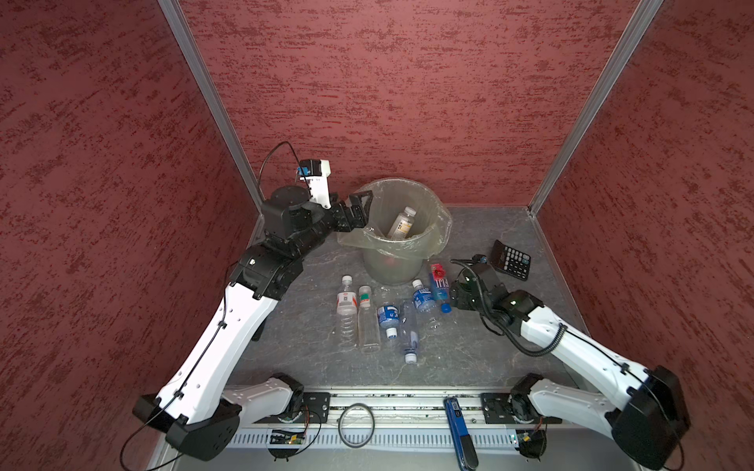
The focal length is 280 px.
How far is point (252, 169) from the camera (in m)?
1.138
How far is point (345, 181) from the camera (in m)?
1.163
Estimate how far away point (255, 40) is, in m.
0.783
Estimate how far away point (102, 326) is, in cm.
56.8
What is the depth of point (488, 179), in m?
1.156
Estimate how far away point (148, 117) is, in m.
0.673
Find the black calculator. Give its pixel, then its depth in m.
(504, 259), 1.041 m
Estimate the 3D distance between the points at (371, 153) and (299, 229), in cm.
67.9
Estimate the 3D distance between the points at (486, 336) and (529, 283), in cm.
27.1
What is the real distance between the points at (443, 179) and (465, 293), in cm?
56.0
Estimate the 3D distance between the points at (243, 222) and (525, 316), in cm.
104.8
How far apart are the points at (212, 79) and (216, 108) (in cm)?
8.3
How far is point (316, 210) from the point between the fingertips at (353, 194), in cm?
12.3
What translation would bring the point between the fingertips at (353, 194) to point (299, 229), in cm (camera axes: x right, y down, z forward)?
-6.6, 8.1, -17.4
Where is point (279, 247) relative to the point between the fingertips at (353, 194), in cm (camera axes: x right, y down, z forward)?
-10.2, 10.9, -16.6
